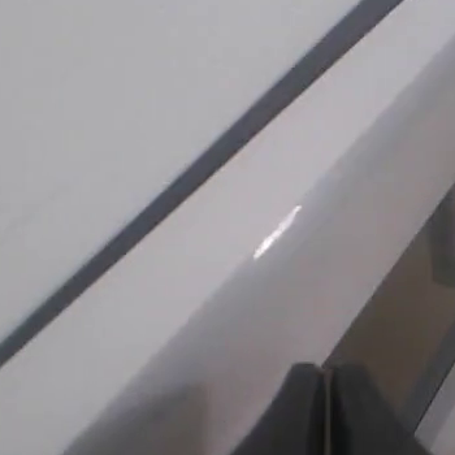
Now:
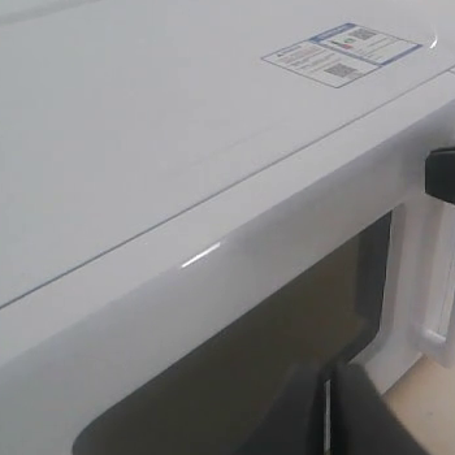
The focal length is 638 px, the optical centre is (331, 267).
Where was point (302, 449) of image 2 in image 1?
on the gripper
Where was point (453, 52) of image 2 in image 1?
out of view
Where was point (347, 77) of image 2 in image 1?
out of view
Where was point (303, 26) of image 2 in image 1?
out of view
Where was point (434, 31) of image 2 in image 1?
out of view
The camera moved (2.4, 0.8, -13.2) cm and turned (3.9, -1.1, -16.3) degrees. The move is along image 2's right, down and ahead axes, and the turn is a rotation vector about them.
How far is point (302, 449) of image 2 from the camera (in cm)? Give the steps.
Match in image 1: it moves with the camera, so can't triangulate
Depth: about 8.3 cm
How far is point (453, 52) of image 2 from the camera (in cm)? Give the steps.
Match in image 1: out of view, so can't triangulate
Depth: about 36.7 cm
